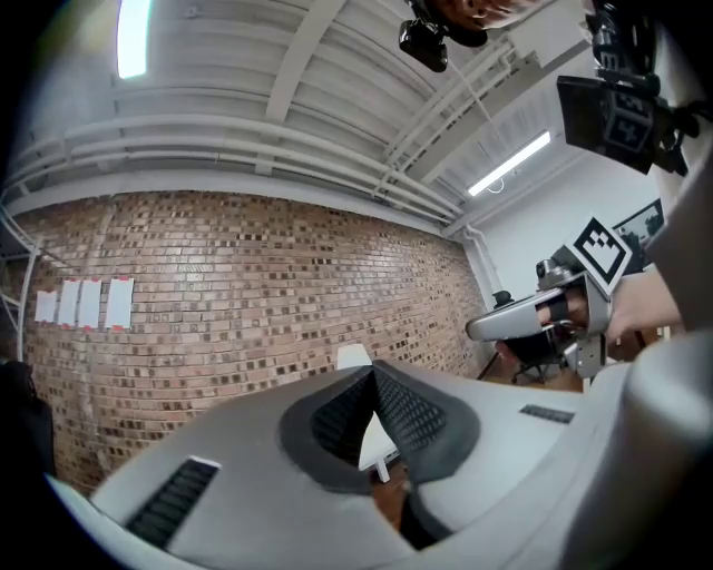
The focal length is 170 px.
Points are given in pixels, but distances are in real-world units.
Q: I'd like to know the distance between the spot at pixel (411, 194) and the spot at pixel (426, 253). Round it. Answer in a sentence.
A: The estimated distance from the spot at pixel (426, 253) to the spot at pixel (411, 194) is 80 centimeters.
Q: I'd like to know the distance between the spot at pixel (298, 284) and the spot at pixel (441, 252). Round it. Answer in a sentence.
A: The estimated distance from the spot at pixel (441, 252) to the spot at pixel (298, 284) is 219 centimeters.
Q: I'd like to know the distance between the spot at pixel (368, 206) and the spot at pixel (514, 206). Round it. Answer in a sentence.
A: The estimated distance from the spot at pixel (514, 206) to the spot at pixel (368, 206) is 252 centimeters.
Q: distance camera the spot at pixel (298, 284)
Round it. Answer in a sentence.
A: The distance from the camera to the spot at pixel (298, 284) is 110 centimeters.
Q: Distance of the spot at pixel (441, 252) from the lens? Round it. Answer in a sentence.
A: The spot at pixel (441, 252) appears at a camera distance of 246 centimeters.
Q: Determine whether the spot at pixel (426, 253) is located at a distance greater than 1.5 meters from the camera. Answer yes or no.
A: Yes
